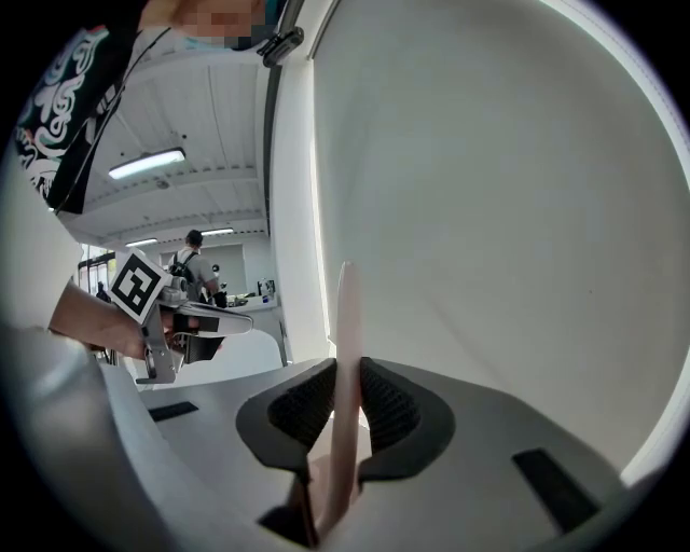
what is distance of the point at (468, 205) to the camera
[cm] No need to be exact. 15 cm.
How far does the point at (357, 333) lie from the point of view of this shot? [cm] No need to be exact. Depth: 11 cm.
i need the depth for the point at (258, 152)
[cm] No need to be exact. 185 cm from the camera.
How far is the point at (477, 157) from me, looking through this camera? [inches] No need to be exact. 5 in.
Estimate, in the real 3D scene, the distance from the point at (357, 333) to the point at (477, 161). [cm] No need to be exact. They're about 21 cm apart.
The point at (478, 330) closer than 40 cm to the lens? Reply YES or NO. YES
